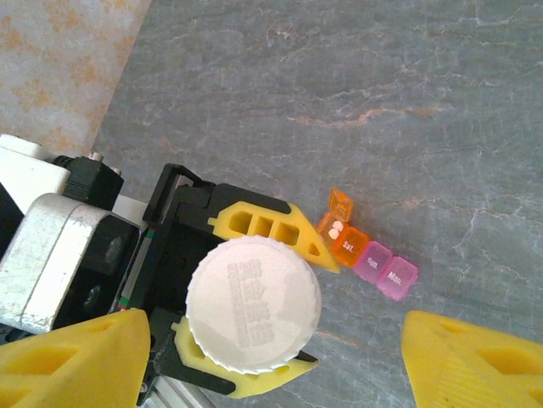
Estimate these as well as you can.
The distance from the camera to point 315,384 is 15 in.
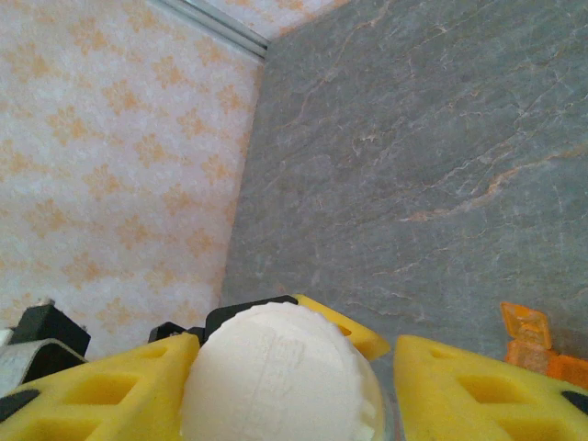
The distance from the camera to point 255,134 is 26 in.
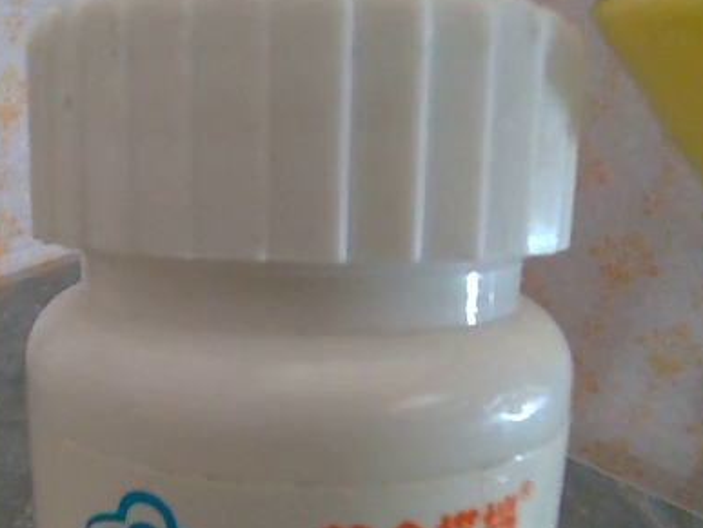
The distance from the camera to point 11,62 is 22 in.
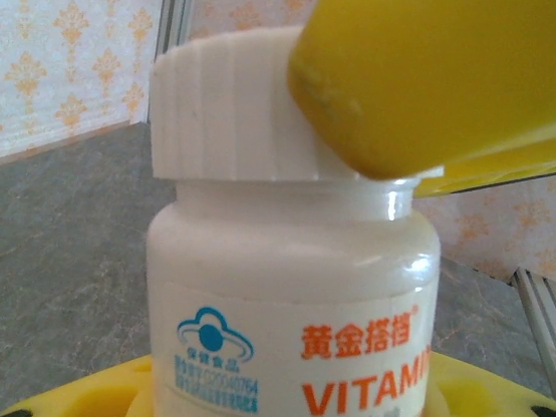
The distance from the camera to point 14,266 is 14 in.
